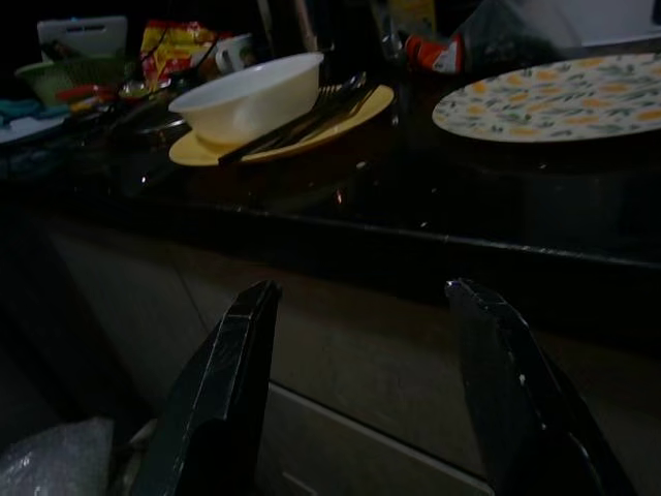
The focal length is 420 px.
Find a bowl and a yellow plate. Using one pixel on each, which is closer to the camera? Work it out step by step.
Bowl: at (242, 105), depth ≈ 34.9 cm
Yellow plate: at (191, 150), depth ≈ 39.4 cm
Comparison: 34.9 < 39.4
Closer: bowl
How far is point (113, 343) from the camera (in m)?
0.81
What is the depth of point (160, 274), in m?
0.48
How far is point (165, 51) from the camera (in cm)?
78.3
